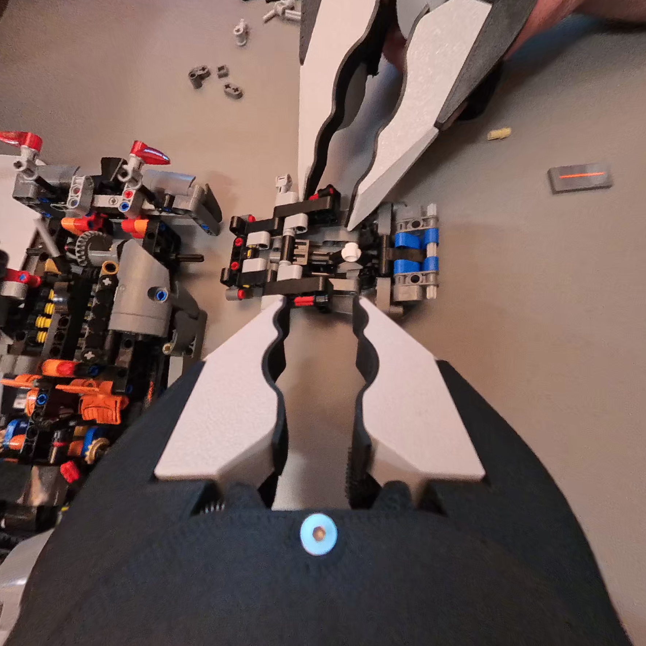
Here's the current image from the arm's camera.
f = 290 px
Q1. How much larger is the depth of the tan pin @ (500, 134) than that of the large car chassis @ (124, 282) in centimetres?
A1. About 4.7 cm

Q2. distance camera pixel (237, 301)
Answer in centimetres.
A2. About 18.6 cm

Q3. How do pixel (176, 103) and pixel (498, 13) compare, which is closer to the camera?
A3. Pixel (498, 13)

Q4. Could you work out the distance between pixel (237, 301) and the tan pin @ (500, 134) in centimetres?
A4. About 19.7 cm

Q5. Does pixel (205, 55) or pixel (417, 493) sit farther from the camera?
A5. Pixel (205, 55)

Q6. If I'm looking through this camera, how far away is pixel (106, 268) in centimetres?
A6. About 16.2 cm

